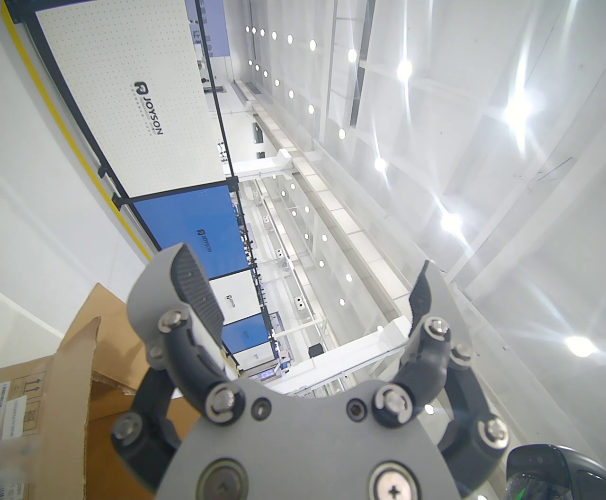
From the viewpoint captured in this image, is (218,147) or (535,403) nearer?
(218,147)

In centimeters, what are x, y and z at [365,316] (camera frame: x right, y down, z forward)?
(174.1, 206.7, 699.6)

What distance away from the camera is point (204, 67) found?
69.09 inches

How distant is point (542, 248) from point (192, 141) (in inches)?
209.46

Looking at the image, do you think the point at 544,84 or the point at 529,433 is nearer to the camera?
the point at 544,84

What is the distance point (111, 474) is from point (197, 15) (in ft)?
7.863

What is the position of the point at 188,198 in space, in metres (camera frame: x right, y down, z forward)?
(-1.260, -0.535, 2.323)

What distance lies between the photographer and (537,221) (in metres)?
3.551

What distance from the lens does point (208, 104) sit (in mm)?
1866

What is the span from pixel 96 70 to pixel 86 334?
2200 millimetres

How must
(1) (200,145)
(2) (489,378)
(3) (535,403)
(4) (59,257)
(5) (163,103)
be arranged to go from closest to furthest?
(4) (59,257)
(5) (163,103)
(1) (200,145)
(3) (535,403)
(2) (489,378)

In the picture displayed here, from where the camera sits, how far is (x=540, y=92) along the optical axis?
2914 millimetres

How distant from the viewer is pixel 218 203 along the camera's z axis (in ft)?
8.164

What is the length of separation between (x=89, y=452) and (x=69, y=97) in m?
2.268

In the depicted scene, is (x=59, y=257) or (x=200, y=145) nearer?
(x=59, y=257)

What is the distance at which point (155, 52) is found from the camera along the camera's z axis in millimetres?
1506

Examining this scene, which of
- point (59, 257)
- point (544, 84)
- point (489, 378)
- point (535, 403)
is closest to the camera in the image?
point (59, 257)

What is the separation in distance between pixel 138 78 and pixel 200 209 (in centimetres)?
122.0

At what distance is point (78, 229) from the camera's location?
4.873 ft

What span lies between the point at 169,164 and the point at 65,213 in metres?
0.914

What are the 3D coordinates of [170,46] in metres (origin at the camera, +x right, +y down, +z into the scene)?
(-1.000, -1.459, 1.512)

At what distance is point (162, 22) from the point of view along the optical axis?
4.609 ft

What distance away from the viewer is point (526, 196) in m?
3.641
